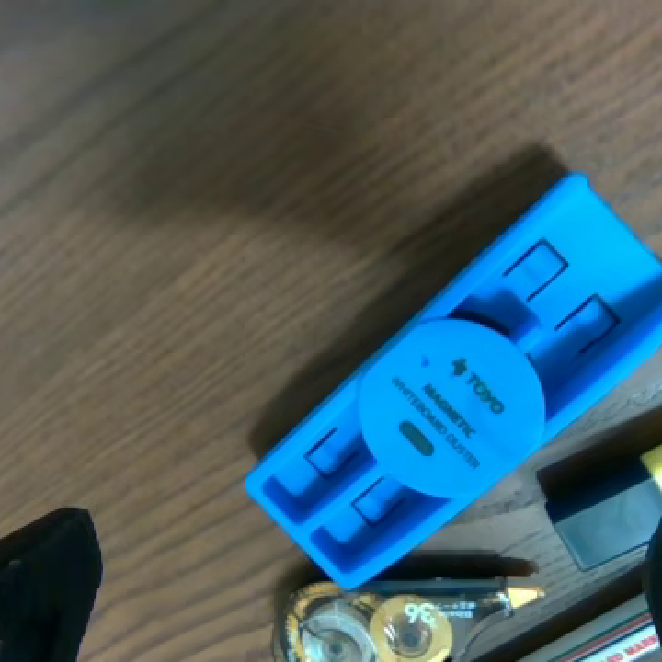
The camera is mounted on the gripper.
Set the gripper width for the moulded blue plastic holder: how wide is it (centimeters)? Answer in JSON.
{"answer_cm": 5.2}

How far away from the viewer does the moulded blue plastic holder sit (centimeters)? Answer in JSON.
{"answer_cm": 17.2}

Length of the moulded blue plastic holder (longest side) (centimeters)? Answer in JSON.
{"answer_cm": 14.2}

